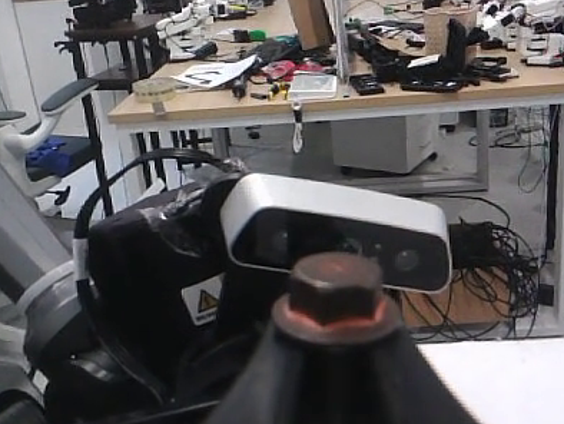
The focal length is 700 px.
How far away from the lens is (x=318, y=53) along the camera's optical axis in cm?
217.8

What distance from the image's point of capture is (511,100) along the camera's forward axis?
1716 millimetres

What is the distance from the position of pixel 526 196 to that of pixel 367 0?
1333 millimetres

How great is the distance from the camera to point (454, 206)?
291.7cm

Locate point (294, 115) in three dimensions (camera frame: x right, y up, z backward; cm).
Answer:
(3.1, 24.8, -178.5)

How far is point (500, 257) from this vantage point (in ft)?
6.80

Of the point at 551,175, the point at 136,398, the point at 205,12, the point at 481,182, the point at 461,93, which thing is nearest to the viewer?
the point at 136,398

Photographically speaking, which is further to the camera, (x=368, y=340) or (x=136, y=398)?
(x=136, y=398)

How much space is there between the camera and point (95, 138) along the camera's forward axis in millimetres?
2790

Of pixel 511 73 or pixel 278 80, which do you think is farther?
pixel 278 80

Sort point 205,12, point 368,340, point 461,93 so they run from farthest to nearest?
point 205,12, point 461,93, point 368,340

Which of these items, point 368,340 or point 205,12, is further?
point 205,12

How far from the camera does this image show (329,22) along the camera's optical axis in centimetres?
222.3

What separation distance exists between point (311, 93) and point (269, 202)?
1639 millimetres

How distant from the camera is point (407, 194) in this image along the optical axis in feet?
10.21

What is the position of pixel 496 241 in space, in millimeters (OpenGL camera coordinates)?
(673, -93, -2168)

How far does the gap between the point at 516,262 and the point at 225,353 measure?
1984mm

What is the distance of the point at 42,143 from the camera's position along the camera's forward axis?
2.76 metres

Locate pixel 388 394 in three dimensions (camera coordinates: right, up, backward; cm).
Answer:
(1.4, -2.4, -9.3)

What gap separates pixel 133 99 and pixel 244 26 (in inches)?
38.53

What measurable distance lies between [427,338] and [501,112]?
6.477ft

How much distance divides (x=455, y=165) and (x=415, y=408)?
335.9 centimetres

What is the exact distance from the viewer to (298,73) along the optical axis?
6.551 feet
